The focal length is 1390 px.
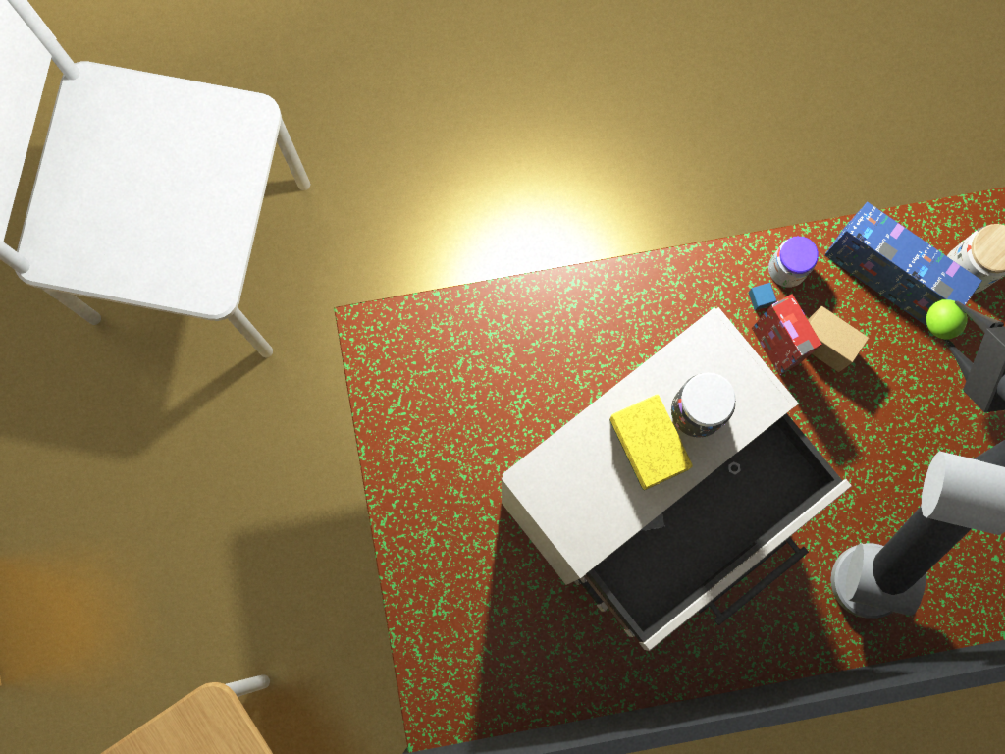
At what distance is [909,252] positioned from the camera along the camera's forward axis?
2222mm

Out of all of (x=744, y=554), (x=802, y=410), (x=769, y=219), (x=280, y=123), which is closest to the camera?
(x=744, y=554)

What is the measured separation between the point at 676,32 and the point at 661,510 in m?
1.565

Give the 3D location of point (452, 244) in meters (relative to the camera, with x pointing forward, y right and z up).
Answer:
(3.039, -0.108, 0.288)

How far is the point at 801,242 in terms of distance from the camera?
2.282m

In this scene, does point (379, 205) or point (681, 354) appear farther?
point (379, 205)

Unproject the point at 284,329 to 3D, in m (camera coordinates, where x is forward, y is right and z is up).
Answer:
(3.007, -0.471, 0.103)

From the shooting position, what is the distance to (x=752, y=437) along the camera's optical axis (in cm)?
190.8

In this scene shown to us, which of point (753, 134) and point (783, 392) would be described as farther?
point (753, 134)

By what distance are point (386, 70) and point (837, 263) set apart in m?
1.211

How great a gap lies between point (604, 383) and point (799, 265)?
1.229 ft

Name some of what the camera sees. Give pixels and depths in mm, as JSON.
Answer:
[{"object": "jar", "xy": [703, 404], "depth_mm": 1807}, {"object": "cube", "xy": [762, 296], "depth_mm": 2335}]

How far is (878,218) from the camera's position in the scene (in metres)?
2.231

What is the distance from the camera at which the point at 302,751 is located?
2.859 metres

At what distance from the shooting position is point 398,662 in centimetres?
226.7

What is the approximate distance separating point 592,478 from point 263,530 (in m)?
1.224

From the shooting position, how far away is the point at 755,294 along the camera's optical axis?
2.336 meters

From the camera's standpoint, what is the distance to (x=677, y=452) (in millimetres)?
1868
